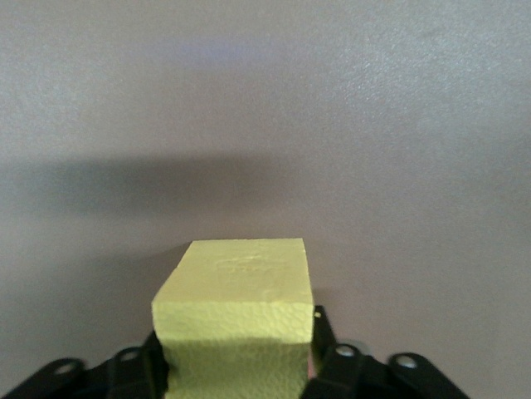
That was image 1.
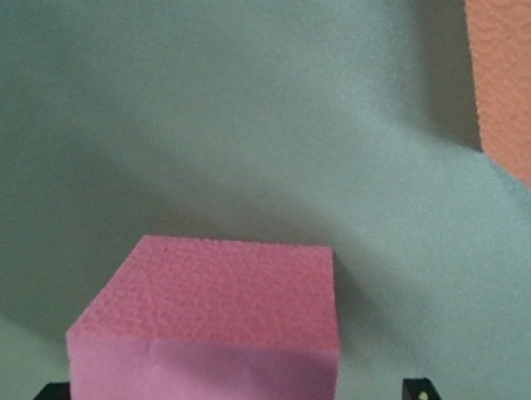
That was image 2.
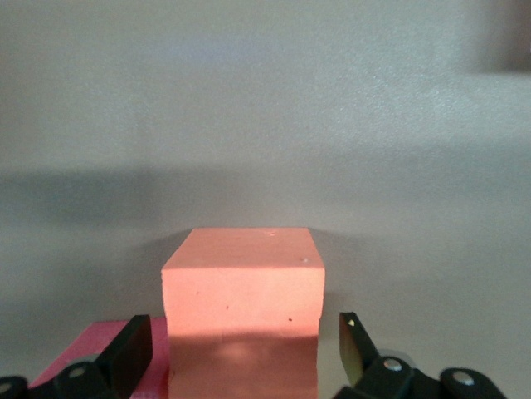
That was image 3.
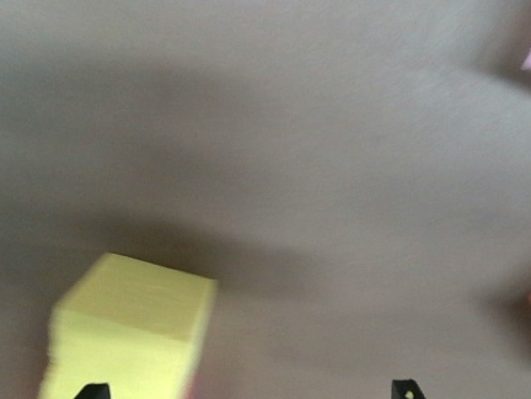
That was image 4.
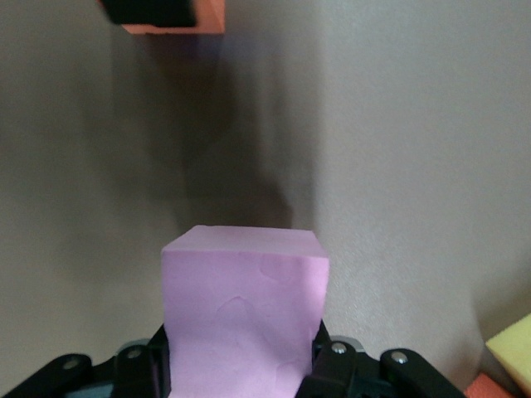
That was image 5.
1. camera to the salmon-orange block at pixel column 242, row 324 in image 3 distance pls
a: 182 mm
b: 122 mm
b
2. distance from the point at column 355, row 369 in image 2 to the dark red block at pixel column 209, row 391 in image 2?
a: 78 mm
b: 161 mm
a
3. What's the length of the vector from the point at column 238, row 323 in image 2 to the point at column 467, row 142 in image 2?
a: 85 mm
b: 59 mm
a
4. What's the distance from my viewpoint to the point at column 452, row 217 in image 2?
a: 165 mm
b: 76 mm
a
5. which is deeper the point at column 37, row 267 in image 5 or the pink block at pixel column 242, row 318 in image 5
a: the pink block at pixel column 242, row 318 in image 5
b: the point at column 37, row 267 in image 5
b
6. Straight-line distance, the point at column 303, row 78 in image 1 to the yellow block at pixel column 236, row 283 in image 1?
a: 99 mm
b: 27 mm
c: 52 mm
a
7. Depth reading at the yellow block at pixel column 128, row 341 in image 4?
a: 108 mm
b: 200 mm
b
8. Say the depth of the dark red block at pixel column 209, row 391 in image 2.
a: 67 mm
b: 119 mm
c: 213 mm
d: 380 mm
b
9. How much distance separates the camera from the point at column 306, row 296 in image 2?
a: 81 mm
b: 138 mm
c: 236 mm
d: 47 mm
b
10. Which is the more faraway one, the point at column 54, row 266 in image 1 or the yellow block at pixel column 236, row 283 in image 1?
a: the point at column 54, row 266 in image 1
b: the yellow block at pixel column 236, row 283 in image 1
a
